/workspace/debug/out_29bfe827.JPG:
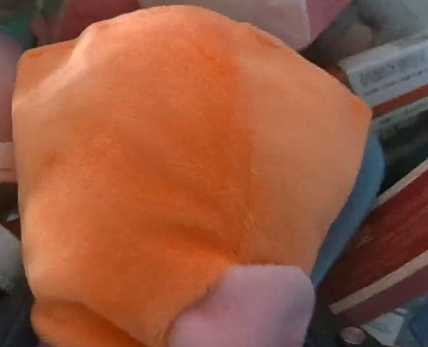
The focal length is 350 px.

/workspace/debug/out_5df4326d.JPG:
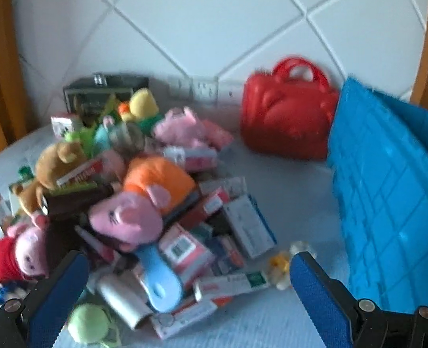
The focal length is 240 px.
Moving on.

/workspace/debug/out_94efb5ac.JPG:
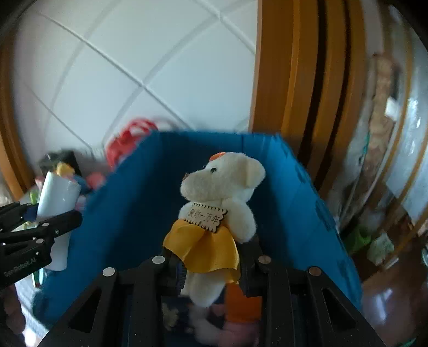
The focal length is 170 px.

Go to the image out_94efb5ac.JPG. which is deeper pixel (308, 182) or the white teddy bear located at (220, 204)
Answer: Pixel (308, 182).
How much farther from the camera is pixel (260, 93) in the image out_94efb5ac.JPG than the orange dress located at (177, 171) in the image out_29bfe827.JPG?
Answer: 44.8 centimetres.
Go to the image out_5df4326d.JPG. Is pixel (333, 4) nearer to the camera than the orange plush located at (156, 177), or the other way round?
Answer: The orange plush located at (156, 177).
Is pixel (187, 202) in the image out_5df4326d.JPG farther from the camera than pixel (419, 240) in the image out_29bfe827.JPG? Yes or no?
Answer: Yes.
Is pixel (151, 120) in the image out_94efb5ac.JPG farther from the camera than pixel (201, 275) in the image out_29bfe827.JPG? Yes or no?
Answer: Yes.
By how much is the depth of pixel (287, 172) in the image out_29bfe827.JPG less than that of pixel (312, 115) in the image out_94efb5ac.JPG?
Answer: 47.1 centimetres.
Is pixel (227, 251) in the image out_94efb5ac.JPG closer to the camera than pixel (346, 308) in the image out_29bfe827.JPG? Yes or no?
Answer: Yes.
